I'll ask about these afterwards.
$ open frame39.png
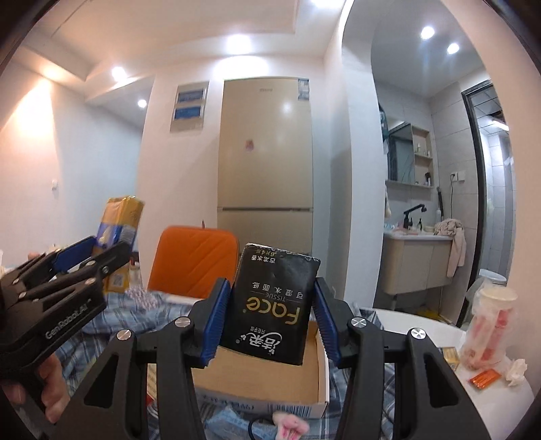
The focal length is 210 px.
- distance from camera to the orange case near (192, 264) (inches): 24
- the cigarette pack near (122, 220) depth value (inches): 6
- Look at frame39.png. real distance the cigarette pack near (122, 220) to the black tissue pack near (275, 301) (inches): 6
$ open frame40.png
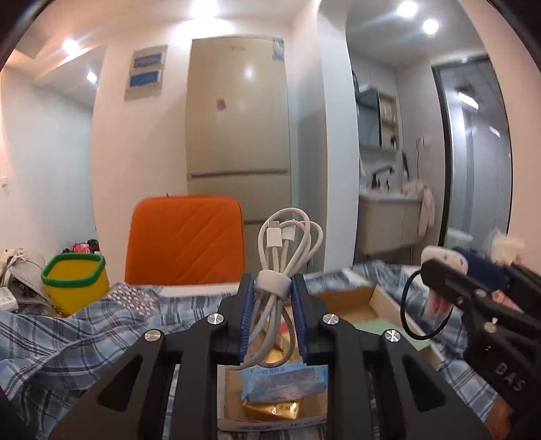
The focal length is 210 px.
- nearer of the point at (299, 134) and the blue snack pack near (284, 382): blue snack pack near (284, 382)
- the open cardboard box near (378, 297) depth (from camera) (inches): 11
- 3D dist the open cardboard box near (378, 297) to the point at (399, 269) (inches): 6
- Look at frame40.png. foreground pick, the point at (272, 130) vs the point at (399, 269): point at (399, 269)
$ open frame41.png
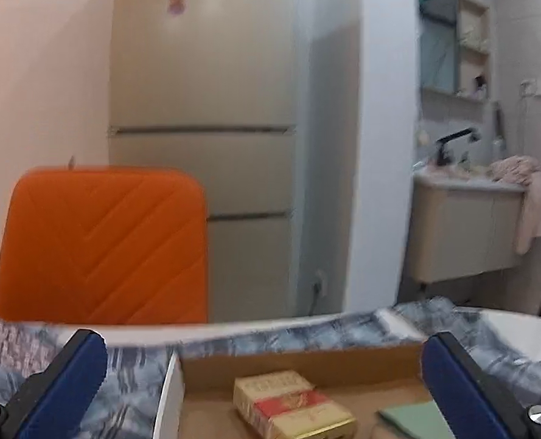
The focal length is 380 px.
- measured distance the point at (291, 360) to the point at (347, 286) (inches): 41
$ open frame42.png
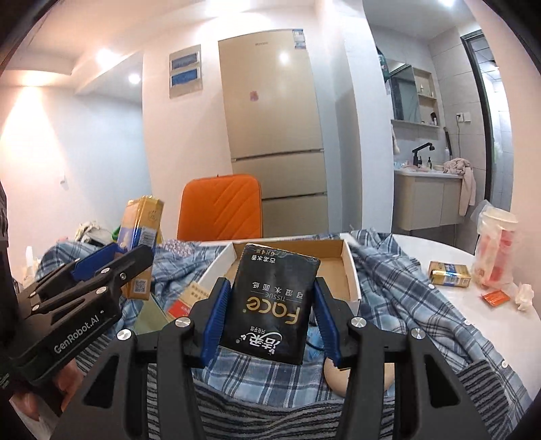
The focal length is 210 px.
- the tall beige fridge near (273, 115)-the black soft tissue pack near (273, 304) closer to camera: black soft tissue pack
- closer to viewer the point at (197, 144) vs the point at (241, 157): point at (241, 157)
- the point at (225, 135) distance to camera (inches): 60
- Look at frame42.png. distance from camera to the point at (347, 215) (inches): 62
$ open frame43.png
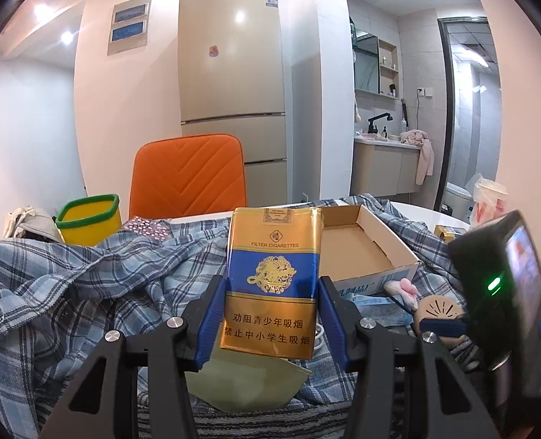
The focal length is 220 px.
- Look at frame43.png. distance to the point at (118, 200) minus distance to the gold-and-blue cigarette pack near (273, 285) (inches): 10
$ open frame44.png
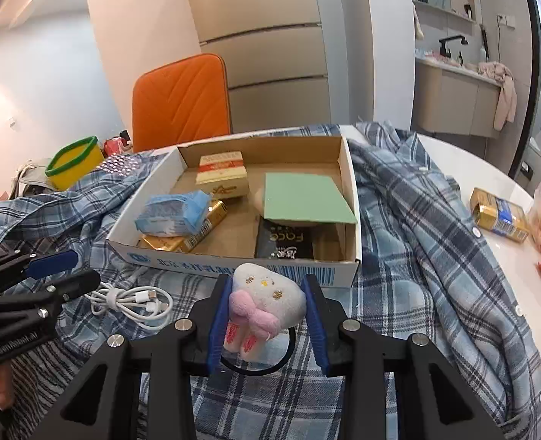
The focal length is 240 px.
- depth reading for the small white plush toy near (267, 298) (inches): 4
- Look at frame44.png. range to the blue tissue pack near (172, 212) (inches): 8
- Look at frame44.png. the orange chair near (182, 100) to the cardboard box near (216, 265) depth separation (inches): 11
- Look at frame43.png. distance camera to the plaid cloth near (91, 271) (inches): 7
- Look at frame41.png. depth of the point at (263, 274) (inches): 44
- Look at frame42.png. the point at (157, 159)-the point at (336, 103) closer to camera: point at (336, 103)
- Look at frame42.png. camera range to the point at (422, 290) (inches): 9
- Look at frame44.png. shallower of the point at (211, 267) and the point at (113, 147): point at (211, 267)
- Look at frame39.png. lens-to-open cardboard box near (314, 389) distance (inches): 9
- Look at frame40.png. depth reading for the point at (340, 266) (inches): 52
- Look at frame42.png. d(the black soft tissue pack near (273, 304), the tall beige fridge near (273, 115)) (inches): 44
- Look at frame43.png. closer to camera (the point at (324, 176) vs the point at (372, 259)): point at (372, 259)
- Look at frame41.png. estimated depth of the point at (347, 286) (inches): 52
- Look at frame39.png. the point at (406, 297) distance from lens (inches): 65
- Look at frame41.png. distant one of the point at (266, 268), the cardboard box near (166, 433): point at (266, 268)
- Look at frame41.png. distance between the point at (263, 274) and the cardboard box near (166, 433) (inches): 36
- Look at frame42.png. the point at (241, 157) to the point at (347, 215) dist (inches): 37
